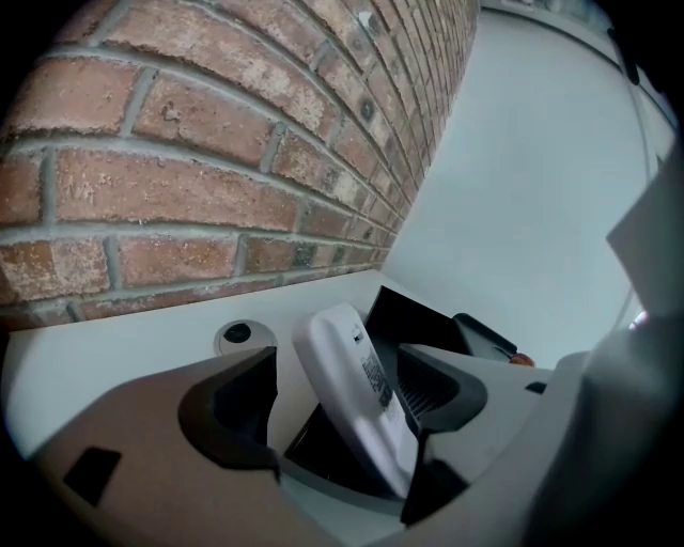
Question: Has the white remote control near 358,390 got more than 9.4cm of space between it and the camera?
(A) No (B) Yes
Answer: A

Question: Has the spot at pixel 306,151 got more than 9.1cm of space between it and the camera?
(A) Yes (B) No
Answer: A

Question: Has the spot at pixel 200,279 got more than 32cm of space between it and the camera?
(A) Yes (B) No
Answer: B

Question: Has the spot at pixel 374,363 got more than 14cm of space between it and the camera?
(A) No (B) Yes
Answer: A

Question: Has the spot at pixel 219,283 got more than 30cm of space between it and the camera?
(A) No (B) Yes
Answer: A

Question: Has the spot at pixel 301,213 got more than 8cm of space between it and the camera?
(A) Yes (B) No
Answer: A

